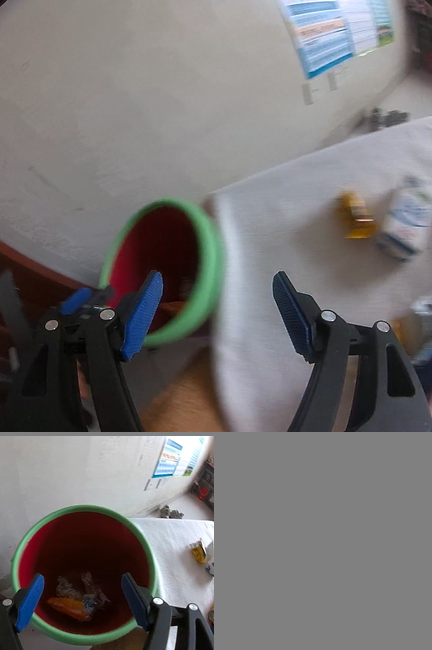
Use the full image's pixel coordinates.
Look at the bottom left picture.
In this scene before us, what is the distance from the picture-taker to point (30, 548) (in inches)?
8.29

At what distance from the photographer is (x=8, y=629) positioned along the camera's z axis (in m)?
0.041

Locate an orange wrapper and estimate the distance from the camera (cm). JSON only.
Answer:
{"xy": [69, 607], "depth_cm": 27.9}

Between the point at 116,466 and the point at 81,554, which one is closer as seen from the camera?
the point at 81,554

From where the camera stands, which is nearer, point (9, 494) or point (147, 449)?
point (9, 494)

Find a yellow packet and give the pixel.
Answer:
[197, 551]

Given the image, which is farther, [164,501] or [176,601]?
[164,501]

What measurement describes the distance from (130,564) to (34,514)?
316mm

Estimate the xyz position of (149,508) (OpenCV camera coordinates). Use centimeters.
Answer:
(37.4, -28.6, 107.1)

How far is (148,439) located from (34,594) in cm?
65.7

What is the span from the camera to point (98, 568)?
14.89 inches

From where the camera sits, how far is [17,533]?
358 millimetres

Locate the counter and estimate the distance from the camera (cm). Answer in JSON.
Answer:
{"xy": [177, 543], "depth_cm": 32.0}

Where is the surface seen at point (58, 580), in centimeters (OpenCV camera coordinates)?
(-13.3, 10.4, 33.9)

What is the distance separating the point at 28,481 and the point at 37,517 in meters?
0.139

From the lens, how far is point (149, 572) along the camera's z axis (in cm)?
21.7

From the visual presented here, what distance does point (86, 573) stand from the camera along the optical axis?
37.5cm

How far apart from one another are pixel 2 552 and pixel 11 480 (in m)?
0.271

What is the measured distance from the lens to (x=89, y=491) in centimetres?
46.4

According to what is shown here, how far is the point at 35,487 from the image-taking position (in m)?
0.296

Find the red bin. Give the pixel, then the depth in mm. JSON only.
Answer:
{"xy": [84, 576], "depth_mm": 367}
